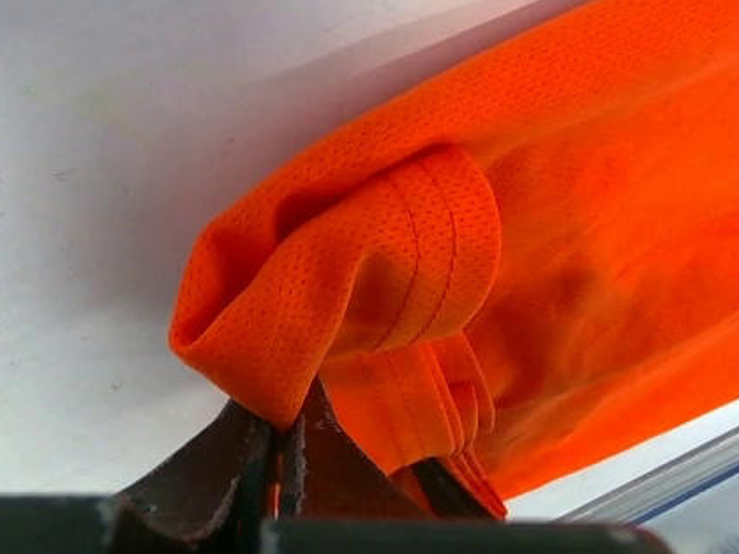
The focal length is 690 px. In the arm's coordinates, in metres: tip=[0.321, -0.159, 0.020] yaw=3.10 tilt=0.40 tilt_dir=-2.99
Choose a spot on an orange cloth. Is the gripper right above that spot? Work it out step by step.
Orange cloth: at (611, 224)
Spot straight below the gripper: (271, 344)
Offset right in the picture ≈ 0.085 m
Offset up in the picture ≈ 0.014 m
Picture right, in the arm's axes = (cos(yaw), sin(yaw)) = (cos(3.10), sin(3.10)) = (-0.999, 0.042)
Picture up, in the arm's axes = (-sin(yaw), cos(yaw)) = (-0.042, -0.999)
Move = offset right × picture right + offset up × picture up = 0.085 × (-0.999, 0.042) + 0.014 × (-0.042, -0.999) = (-0.086, -0.010) m
Goal = tip + move = (0.321, -0.159) + (-0.086, -0.010) = (0.235, -0.169) m
Length of the move = √((-0.086)² + (-0.010)²) = 0.087 m
Lined up (within 0.02 m)? 0.087 ≥ 0.02, so no
